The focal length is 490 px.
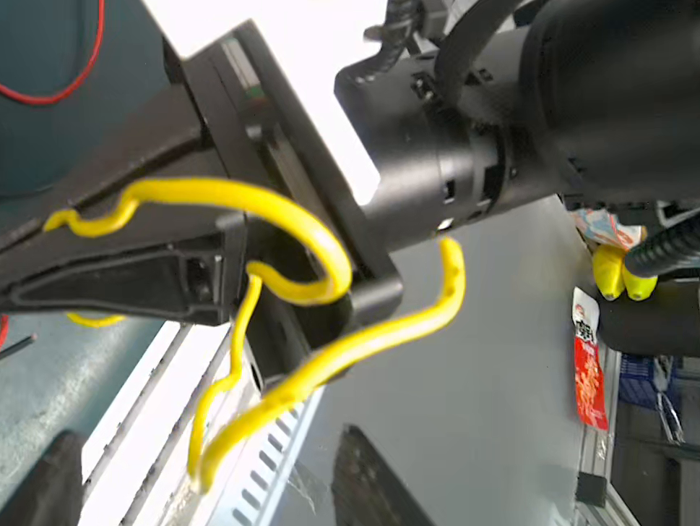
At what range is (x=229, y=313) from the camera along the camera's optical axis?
15.2 cm

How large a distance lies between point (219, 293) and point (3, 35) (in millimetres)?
191

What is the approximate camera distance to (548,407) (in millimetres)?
623

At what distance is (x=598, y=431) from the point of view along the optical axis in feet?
2.32

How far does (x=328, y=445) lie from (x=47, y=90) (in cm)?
28.2

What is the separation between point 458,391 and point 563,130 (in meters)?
0.38

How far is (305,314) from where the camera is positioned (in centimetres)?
13.0

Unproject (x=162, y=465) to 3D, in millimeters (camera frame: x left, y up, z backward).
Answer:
(104, -104, -269)

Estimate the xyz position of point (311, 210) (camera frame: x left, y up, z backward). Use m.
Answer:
(0.010, 0.012, -0.121)

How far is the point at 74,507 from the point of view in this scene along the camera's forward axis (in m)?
0.08

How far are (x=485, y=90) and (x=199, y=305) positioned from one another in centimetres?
10.4

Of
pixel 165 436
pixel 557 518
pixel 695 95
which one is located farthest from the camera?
pixel 557 518

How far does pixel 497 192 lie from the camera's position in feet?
0.54

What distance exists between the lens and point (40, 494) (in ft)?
0.23

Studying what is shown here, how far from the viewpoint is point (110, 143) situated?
4.73 inches

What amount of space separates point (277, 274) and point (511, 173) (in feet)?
0.26

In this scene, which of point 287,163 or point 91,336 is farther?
point 91,336

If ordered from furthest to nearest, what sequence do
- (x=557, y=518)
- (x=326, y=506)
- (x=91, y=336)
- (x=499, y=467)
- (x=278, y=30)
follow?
(x=557, y=518)
(x=499, y=467)
(x=326, y=506)
(x=91, y=336)
(x=278, y=30)

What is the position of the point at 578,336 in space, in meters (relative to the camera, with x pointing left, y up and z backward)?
(-0.250, -0.072, -0.692)

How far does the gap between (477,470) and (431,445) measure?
0.07 meters

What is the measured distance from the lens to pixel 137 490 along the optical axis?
0.26 meters

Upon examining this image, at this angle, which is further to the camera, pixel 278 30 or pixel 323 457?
pixel 323 457

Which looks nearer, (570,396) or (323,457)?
(323,457)
